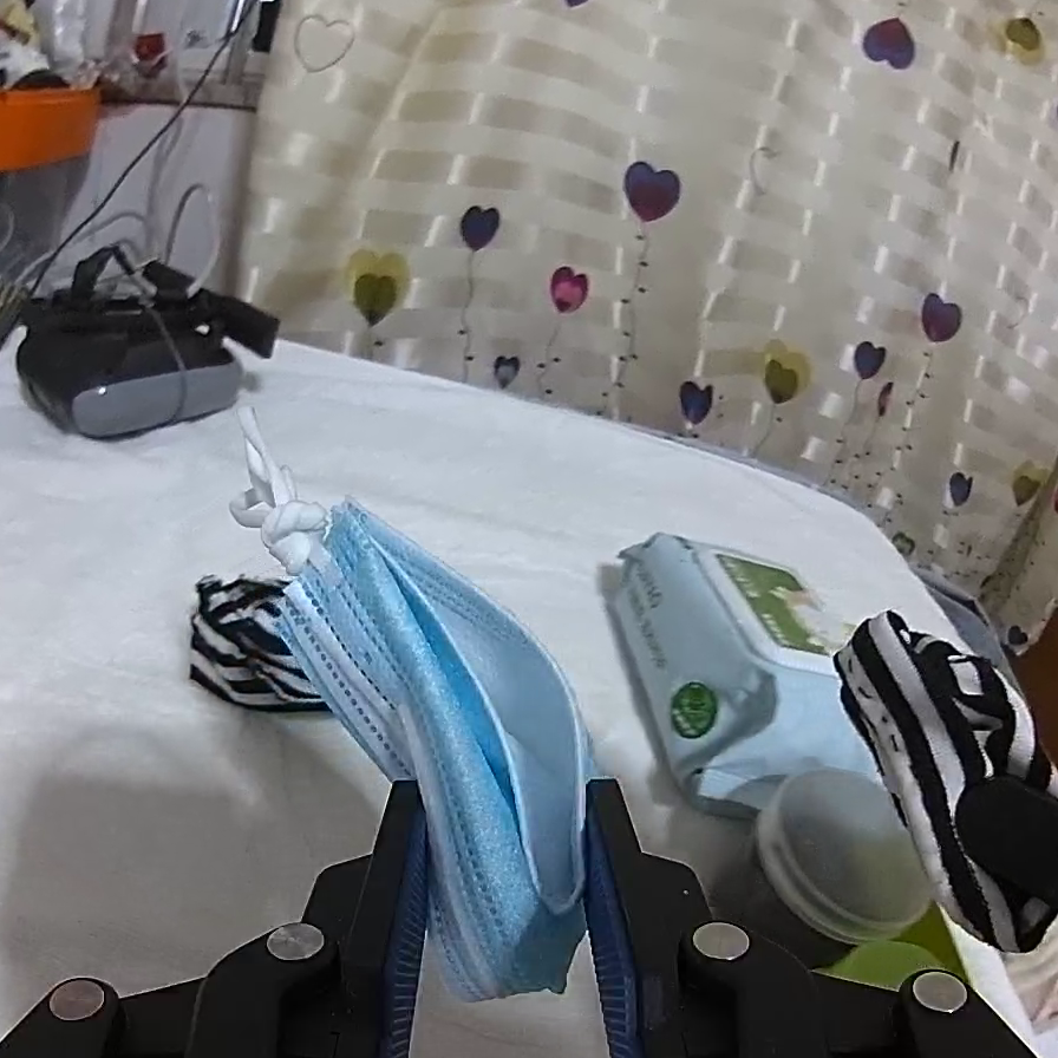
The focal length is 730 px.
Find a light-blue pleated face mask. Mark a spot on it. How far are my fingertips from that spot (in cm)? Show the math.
Where the fingertips would meet: pixel (498, 803), depth ~ 13.1 cm
Light-blue pleated face mask: pixel (438, 683), depth ~ 11.3 cm
Forward = object depth - fingertip depth = 11.3 - 13.1 = -1.8 cm
Right of the fingertips ~ -0.9 cm
Down from the fingertips ~ -2.4 cm
Total distance = sqrt(forward**2 + right**2 + down**2) = sqrt((-1.8)**2 + (-0.9)**2 + (-2.4)**2) = 3.1 cm
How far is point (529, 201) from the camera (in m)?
0.623
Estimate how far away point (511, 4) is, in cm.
48.2
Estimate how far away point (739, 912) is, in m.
0.226
